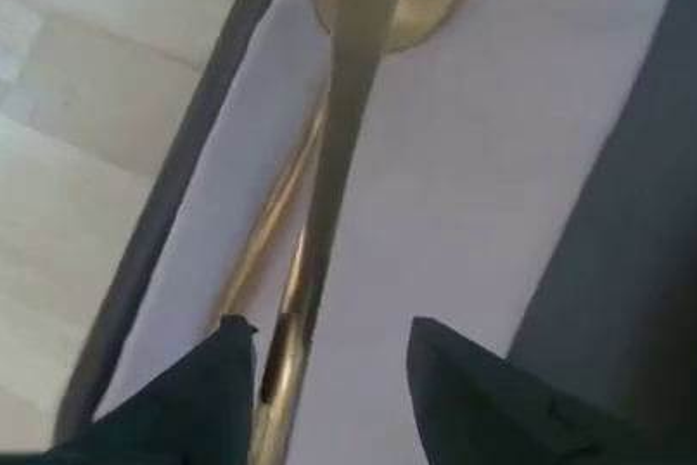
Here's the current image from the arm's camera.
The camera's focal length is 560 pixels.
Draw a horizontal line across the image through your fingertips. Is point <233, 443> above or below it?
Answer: below
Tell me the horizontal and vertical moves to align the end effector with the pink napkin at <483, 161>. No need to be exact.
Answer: right 6 cm, then up 2 cm
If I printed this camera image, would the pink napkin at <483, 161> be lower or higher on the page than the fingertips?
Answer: higher
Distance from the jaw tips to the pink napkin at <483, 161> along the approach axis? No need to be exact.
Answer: 9 cm
